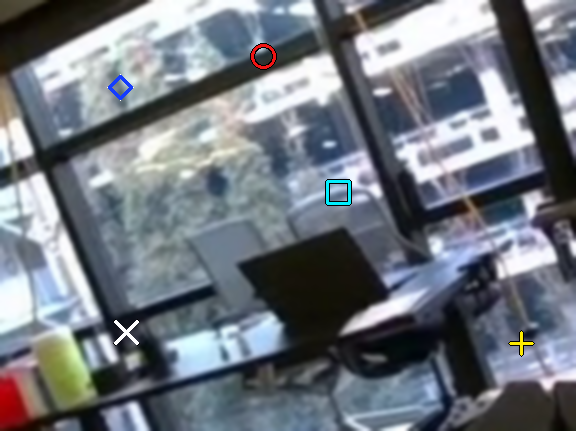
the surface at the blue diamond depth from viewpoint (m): 4.06
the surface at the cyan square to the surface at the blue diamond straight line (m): 1.06
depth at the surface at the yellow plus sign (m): 3.33
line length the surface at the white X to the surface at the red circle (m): 1.38
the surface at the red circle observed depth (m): 3.75
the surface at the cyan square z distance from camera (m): 3.71
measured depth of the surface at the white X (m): 4.19
